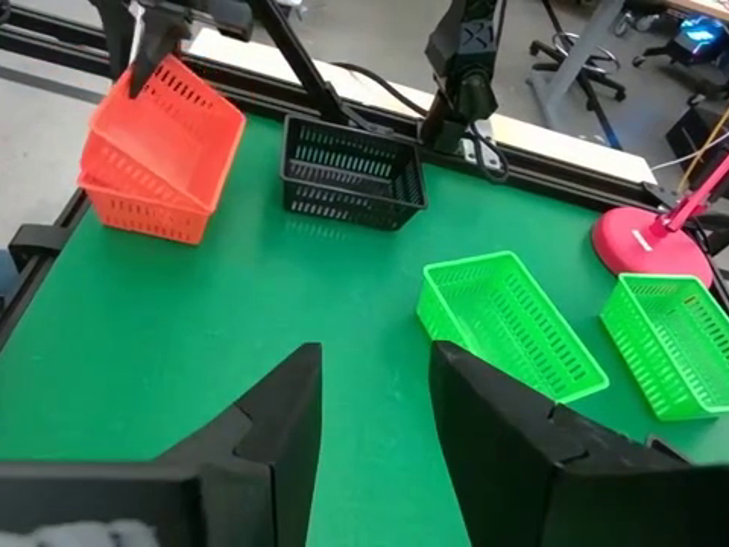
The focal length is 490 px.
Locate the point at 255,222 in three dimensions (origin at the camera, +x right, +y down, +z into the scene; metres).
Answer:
(-0.108, -0.050, 0.480)

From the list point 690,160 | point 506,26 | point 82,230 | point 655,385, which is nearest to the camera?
point 82,230

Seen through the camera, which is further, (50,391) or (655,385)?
(655,385)

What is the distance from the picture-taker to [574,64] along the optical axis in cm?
236.2

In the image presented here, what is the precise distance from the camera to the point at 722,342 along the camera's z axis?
517 millimetres

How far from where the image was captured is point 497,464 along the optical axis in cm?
7.5

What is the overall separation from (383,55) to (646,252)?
7.209ft

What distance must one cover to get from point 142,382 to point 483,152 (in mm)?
485

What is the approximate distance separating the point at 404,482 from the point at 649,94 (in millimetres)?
3416

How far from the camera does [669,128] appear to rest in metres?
2.859

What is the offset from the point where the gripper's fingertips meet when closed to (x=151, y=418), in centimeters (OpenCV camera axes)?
(-15.1, 8.2, 22.3)

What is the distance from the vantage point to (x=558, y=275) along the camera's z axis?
0.567 m

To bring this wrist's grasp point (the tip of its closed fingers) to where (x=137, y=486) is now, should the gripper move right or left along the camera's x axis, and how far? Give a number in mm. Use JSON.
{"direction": "left", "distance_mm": 18}

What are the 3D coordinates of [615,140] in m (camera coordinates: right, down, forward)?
(1.256, -0.668, 2.580)

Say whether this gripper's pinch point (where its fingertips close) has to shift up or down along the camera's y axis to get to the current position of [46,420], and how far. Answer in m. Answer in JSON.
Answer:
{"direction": "down", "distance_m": 0.078}

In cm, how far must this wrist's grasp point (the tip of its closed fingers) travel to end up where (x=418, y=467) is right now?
29.5

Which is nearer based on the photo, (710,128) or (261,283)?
(261,283)

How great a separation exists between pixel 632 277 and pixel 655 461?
50.7 centimetres

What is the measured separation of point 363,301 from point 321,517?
0.192 meters

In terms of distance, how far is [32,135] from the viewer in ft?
4.958

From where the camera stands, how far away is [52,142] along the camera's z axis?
151.8 cm

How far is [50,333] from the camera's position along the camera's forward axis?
34.7cm

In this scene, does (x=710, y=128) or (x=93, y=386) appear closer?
(x=93, y=386)

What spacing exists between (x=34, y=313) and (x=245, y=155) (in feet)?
0.890

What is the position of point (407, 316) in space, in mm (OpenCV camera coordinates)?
(39, 40, 464)

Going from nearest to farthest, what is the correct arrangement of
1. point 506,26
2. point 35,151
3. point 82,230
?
point 82,230 → point 35,151 → point 506,26

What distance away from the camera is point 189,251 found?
433 millimetres
